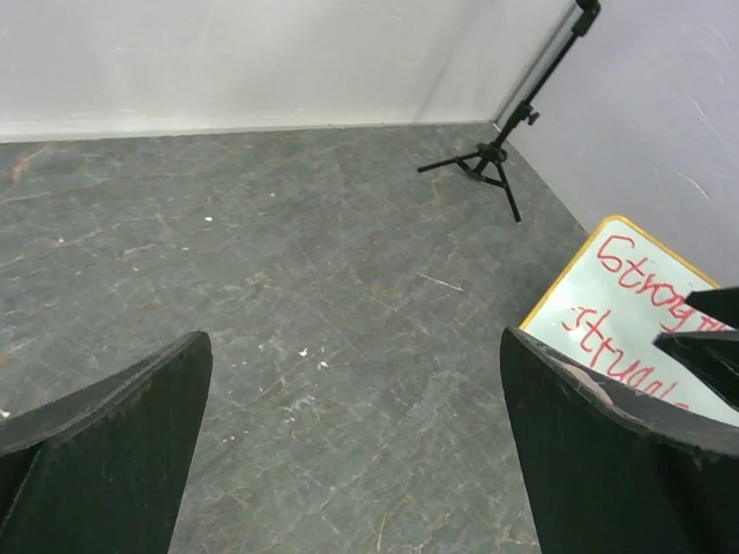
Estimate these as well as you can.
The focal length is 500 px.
The z-distance from the camera to point [694, 77] is 0.743 m.
The picture puts point [669, 349] at a depth of 0.418 m.
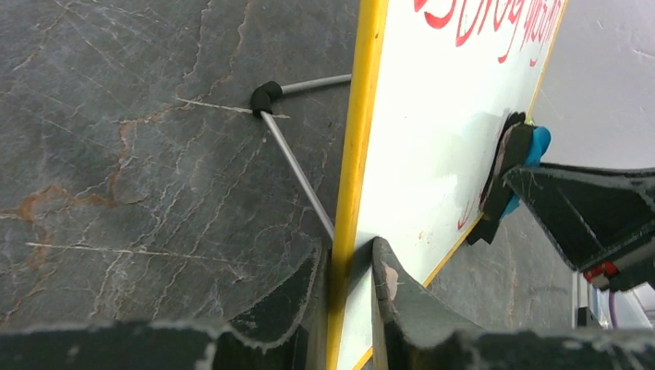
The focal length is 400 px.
The z-distance from the camera to point [593, 146] is 0.528 m.
The picture puts point [287, 362] at a depth of 0.048 m.
